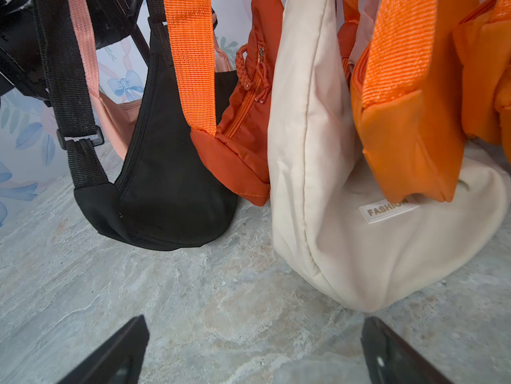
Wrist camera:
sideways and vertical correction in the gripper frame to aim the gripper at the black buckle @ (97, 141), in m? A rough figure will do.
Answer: Move 0.14 m to the left and 0.05 m up.
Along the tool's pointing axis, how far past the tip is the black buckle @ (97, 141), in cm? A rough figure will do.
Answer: That'd be 13 cm.
